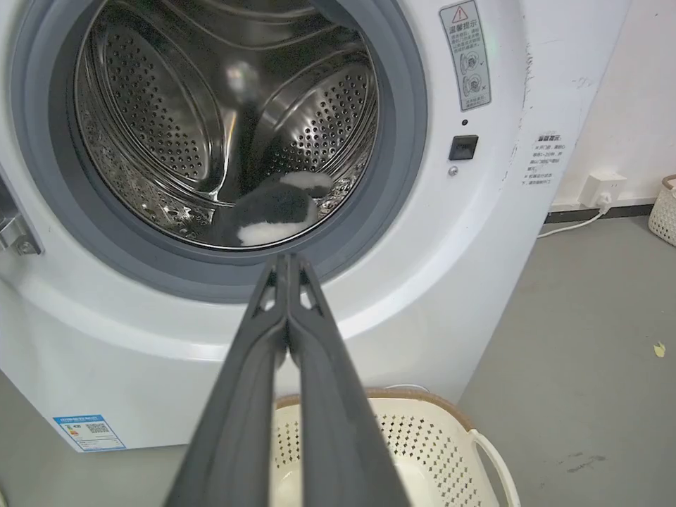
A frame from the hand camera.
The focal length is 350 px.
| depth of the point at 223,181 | 26.5 inches |
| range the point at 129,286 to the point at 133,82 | 16.2 inches |
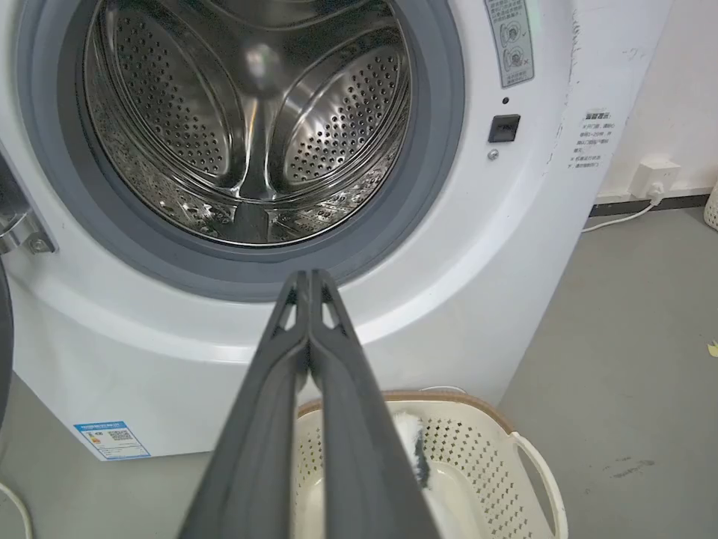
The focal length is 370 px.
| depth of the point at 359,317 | 16.6 inches |
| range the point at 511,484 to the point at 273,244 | 15.9 inches |
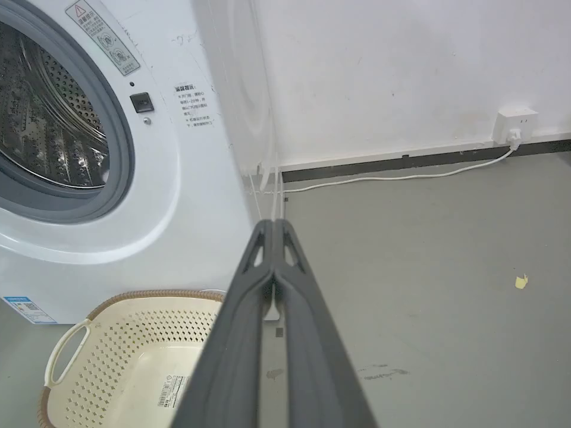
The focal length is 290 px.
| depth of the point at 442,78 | 31.1 inches |
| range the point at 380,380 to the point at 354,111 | 26.4 inches |
